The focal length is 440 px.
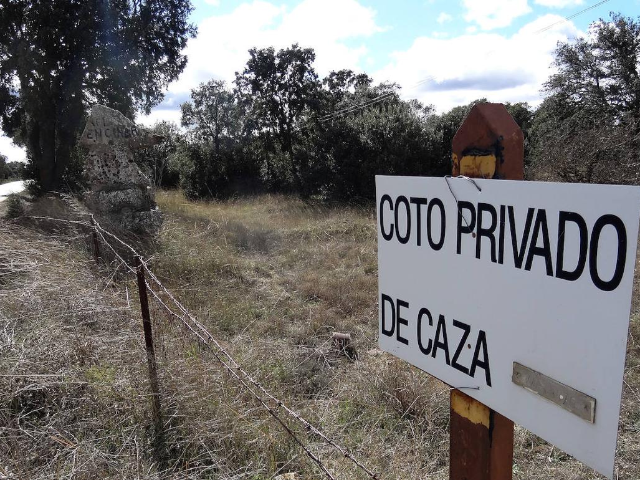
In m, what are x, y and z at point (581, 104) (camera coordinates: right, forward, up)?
(10.27, 17.47, 5.32)

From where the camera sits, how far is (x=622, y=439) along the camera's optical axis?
250cm

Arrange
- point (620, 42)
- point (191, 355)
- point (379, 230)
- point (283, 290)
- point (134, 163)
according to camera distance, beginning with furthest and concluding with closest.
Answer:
1. point (620, 42)
2. point (134, 163)
3. point (283, 290)
4. point (191, 355)
5. point (379, 230)

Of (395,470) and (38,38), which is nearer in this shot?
(395,470)

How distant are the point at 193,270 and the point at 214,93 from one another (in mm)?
16637

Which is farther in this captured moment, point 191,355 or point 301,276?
point 301,276

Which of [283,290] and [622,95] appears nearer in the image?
[283,290]

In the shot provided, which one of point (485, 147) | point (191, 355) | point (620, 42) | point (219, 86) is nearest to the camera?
point (485, 147)

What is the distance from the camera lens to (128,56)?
13.1 metres

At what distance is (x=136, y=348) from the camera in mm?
2741

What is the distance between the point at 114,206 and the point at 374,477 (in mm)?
7165

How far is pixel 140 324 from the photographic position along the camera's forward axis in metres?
3.06

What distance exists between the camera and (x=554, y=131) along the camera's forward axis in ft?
38.3

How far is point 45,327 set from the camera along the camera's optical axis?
2867 millimetres

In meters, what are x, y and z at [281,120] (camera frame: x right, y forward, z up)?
(-1.71, 19.15, 5.26)

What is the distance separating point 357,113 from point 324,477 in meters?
14.4

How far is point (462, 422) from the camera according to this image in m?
1.11

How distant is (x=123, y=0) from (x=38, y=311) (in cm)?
1299

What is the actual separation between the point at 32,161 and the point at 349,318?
16448mm

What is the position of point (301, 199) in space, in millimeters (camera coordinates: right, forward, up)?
(-576, 13731, 1283)

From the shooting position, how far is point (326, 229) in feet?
27.8

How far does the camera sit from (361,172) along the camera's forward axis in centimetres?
1274

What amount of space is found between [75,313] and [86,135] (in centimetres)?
578
